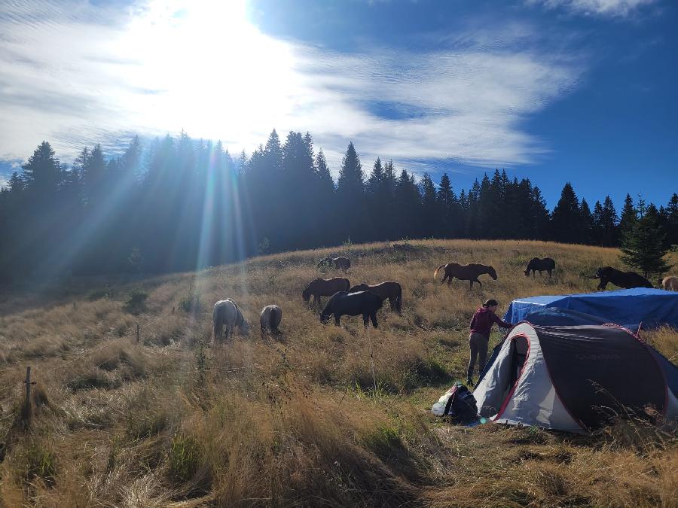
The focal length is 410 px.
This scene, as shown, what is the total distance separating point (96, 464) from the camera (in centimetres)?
450

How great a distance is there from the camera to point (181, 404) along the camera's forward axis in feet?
18.7

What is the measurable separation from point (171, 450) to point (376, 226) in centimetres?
5441

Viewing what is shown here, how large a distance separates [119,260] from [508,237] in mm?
50695

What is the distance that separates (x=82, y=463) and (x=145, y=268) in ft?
151

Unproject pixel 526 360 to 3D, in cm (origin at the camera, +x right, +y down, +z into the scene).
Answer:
(302, 172, 663)

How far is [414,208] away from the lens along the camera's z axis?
61125mm

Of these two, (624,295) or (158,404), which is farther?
(624,295)

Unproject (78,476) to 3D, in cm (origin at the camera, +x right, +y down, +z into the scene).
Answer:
(-264, 226, 418)

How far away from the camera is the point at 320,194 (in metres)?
57.8

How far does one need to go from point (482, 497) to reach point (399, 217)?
5681 centimetres

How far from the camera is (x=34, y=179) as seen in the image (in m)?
51.0

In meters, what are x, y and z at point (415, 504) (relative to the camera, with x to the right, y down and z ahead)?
(0.74, 2.42, 3.98)

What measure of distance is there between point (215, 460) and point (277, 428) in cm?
77

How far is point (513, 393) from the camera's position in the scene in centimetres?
651

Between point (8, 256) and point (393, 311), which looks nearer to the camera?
point (393, 311)

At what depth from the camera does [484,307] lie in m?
9.37

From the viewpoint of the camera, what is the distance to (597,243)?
63594 millimetres

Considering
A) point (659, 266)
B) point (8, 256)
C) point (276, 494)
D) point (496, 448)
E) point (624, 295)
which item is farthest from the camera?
point (8, 256)

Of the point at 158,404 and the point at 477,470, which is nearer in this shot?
the point at 477,470

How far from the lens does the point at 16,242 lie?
46.4 metres

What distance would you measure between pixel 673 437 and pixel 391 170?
71.8 meters

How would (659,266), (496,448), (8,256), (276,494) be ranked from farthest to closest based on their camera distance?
(8,256)
(659,266)
(496,448)
(276,494)
